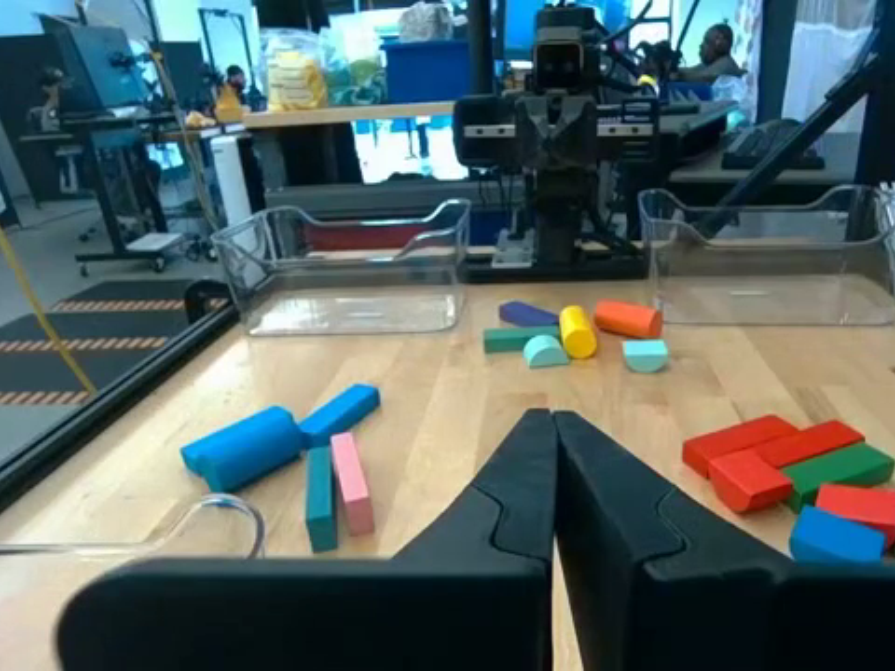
To get the narrow yellow block near column 577, row 332 over to the green block near column 858, row 466, would it have to go right or left in the image?
right
Moving the blue bar block near column 357, row 401 toward the green block near column 858, row 466: is that a move to the left or to the right in this view?
right
Assess: does a 60 cm forward motion of the gripper leave the fingertips short of the blue bar block near column 357, row 401?
No
Benchmarked against the green block near column 858, row 466, is the narrow yellow block near column 577, row 332 farther or closer from the viewer's standpoint?
farther
With respect to the image's vertical axis, is the green block near column 858, row 466 displaced down or up from the narrow yellow block near column 577, row 332?
down
